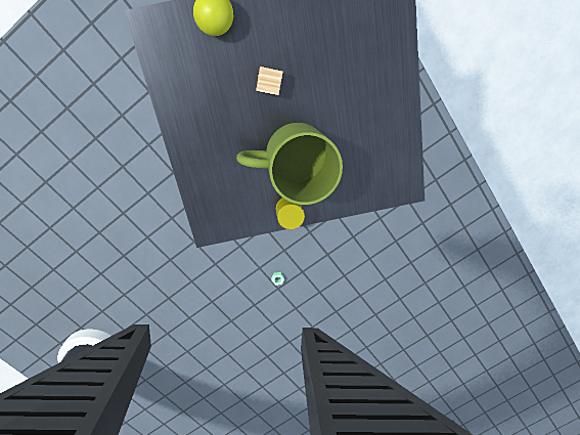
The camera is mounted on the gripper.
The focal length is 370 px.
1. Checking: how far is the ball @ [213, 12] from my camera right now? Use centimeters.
around 38.3 cm
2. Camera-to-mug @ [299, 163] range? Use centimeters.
around 48.8 cm
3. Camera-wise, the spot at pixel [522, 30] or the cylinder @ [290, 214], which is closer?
the cylinder @ [290, 214]
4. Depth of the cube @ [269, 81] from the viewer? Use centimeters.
around 42.8 cm
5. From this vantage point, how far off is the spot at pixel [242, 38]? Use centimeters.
around 43.3 cm
